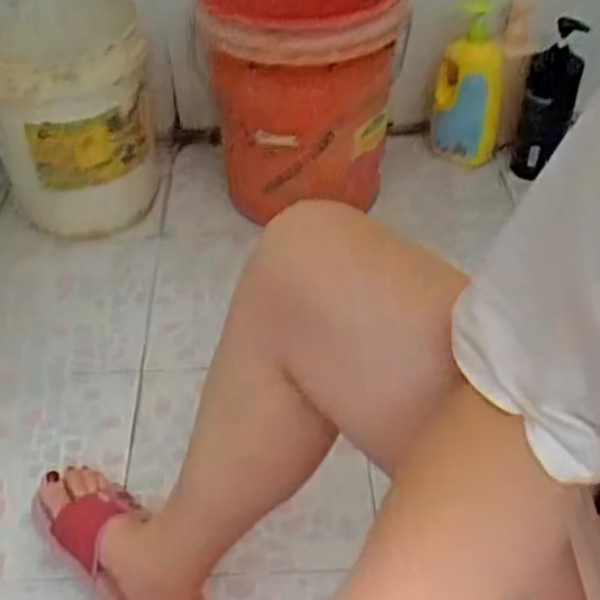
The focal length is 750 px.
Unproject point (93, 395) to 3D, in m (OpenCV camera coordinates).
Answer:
(-0.266, 0.123, 0.956)

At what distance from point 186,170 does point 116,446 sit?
1.714 feet

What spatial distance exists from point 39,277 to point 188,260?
217 mm

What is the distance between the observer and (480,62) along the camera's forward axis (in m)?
1.213

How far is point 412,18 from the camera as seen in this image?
1027 millimetres

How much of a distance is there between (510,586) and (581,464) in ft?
0.218

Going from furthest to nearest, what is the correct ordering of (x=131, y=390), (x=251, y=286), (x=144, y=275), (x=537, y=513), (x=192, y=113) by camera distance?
1. (x=192, y=113)
2. (x=144, y=275)
3. (x=131, y=390)
4. (x=251, y=286)
5. (x=537, y=513)

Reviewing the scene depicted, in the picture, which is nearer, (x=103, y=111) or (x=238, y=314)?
(x=238, y=314)

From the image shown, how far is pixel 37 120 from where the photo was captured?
3.523ft

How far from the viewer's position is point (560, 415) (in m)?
0.360

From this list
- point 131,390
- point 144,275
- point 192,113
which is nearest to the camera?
point 131,390

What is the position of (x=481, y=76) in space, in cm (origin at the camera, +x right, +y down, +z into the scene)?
(29.5, -36.4, 123.0)

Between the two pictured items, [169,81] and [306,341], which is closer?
[306,341]

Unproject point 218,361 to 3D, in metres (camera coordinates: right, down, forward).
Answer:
(-0.059, 0.045, 0.545)

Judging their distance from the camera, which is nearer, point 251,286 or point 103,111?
point 251,286

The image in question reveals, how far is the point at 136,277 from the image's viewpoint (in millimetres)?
1084

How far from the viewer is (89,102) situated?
3.472 feet

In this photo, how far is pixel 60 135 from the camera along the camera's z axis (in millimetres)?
1107

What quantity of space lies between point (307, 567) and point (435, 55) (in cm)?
78.3

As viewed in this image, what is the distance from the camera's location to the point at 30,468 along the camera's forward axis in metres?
0.914

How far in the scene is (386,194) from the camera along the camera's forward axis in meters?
1.215

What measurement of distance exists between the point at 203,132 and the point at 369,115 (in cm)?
30.8

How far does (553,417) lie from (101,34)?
75.9cm
